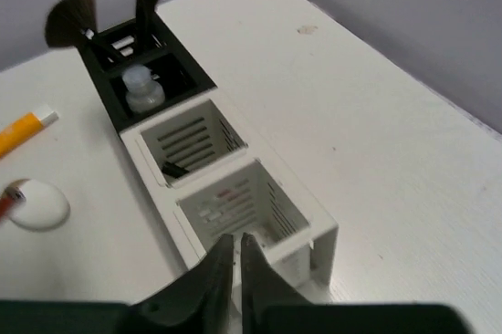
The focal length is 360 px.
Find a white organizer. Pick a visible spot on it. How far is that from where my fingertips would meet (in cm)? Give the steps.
Where the fingertips would meet: at (237, 243), depth ~ 14.9 cm
White organizer: at (239, 188), depth ~ 30.8 cm
Ahead = object depth - fingertip depth = 30.8 - 14.9 = 15.9 cm
Right of the fingertips ~ -0.5 cm
Down from the fingertips ~ -2.9 cm
Straight-line distance = sqrt(ahead**2 + right**2 + down**2) = sqrt(15.9**2 + (-0.5)**2 + (-2.9)**2) = 16.2 cm
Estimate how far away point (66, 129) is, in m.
0.544
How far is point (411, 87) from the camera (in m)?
0.494
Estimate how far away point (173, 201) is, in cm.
28.1
